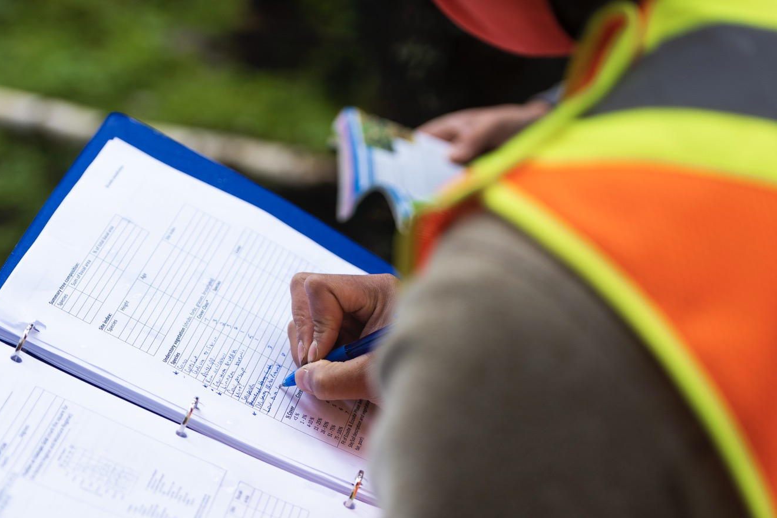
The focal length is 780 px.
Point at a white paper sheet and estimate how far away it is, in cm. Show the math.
Position in the image: (182, 309)
Edges: (55, 213), (366, 447)
Size in the image = √((366 − 55)² + (447 − 213)²) = 389 px
Actual size ≈ 24.4 cm
Distance = focal length × actual size ÷ size in the image = 780 × 24.4 ÷ 389 = 48.9 cm
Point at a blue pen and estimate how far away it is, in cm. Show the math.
Position in the image: (347, 351)
Edges: (280, 385), (390, 327)
Size in the image = √((390 − 280)² + (385 − 327)²) = 124 px
Actual size ≈ 7.4 cm
Distance = focal length × actual size ÷ size in the image = 780 × 7.4 ÷ 124 = 46.5 cm
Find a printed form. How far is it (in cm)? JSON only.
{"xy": [68, 461], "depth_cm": 42.5}
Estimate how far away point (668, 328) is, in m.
0.269
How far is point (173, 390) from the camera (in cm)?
46.0
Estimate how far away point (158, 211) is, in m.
0.526
